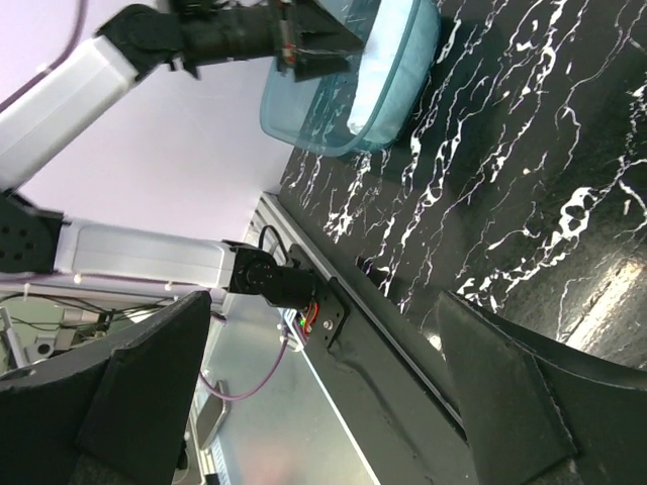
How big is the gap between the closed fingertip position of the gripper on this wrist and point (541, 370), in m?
0.084

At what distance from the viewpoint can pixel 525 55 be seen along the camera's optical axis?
1.266 feet

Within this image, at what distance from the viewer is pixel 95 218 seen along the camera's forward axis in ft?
2.405

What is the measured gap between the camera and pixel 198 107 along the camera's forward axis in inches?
28.01

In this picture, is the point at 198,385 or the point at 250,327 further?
the point at 198,385

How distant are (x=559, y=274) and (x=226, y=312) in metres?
0.718

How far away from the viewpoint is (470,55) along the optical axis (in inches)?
17.44

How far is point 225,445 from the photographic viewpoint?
772mm

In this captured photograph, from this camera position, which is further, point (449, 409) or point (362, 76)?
point (362, 76)

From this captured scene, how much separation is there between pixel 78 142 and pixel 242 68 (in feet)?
1.009

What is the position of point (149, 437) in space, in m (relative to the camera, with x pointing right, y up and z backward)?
(-0.044, -0.047, -0.097)

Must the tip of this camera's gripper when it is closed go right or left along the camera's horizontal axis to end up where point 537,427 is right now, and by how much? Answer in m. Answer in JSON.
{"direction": "right", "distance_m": 0.044}

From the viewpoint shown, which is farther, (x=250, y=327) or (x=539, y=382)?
(x=250, y=327)

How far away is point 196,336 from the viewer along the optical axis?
13.1 cm

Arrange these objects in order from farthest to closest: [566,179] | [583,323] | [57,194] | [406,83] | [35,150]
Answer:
[57,194]
[406,83]
[35,150]
[566,179]
[583,323]

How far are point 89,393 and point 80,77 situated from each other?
42.3 centimetres

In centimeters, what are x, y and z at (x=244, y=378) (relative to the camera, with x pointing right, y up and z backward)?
(-16.0, -25.3, -75.9)

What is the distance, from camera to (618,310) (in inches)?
11.25

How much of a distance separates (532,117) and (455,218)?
0.119m

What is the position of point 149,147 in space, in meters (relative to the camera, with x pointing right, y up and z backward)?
(-0.322, 0.180, -0.711)

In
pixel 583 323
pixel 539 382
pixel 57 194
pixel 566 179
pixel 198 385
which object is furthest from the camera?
pixel 198 385

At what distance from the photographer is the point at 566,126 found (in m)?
0.340

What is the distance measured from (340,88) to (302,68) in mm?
148

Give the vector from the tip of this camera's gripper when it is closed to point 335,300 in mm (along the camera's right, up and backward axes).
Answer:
(12, -56, -405)

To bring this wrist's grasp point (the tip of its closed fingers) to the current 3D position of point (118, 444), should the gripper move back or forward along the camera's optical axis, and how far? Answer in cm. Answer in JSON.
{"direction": "back", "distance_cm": 6.6}

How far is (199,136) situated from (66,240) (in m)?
0.388

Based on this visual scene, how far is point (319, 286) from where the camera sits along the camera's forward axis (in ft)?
1.938
